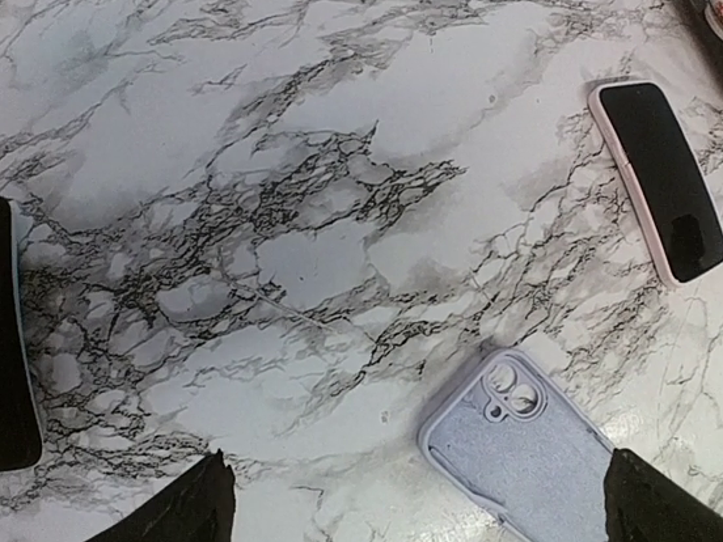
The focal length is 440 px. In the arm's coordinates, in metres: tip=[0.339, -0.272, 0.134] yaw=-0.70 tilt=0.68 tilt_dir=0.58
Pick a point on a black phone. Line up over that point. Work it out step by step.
Black phone: pixel (634, 115)
Spot straight below the gripper: (363, 414)
Offset right in the image ≈ 0.185 m
Offset up in the image ≈ 0.185 m
Image right, in the arm's axes = (cos(yaw), sin(yaw)) = (cos(-0.70), sin(-0.70)) = (0.765, -0.644)
Image up, in the arm's axes = (-sin(yaw), cos(yaw)) = (0.644, 0.765)
Move = offset right * image right + offset up * image up = 0.185 * (0.765, -0.644) + 0.185 * (0.644, 0.765) = (0.261, 0.022) m
Target = tip + move = (0.339, -0.272) + (0.261, 0.022) = (0.600, -0.250) m
Length of the move = sqrt(0.261^2 + 0.022^2) = 0.262 m
Lined up before moving (within 0.02 m)? 0.262 >= 0.02, so no
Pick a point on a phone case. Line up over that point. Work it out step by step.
Phone case: pixel (508, 436)
Spot straight below the gripper: (363, 414)
Offset right in the image ≈ 0.078 m
Offset up in the image ≈ -0.017 m
Image right, in the arm's axes = (cos(yaw), sin(yaw)) = (cos(-0.70), sin(-0.70)) = (0.765, -0.644)
Image up, in the arm's axes = (-sin(yaw), cos(yaw)) = (0.644, 0.765)
Move = offset right * image right + offset up * image up = 0.078 * (0.765, -0.644) + (-0.017) * (0.644, 0.765) = (0.049, -0.063) m
Target = tip + move = (0.339, -0.272) + (0.049, -0.063) = (0.388, -0.335) m
Length of the move = sqrt(0.049^2 + (-0.063)^2) = 0.080 m
Lined up before moving (within 0.02 m)? 0.080 >= 0.02, so no
